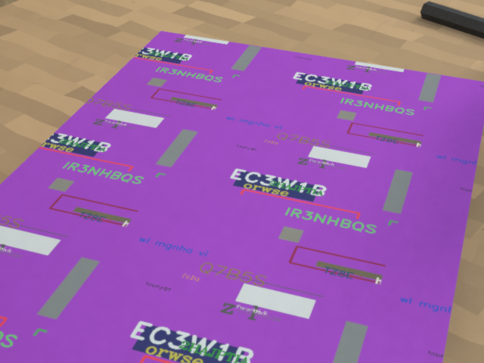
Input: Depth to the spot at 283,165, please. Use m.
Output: 0.28 m
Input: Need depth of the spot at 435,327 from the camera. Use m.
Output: 0.21 m
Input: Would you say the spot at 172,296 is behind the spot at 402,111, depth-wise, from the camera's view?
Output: No
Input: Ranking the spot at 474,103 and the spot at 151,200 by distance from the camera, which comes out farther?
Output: The spot at 474,103
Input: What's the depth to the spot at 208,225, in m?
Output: 0.25 m
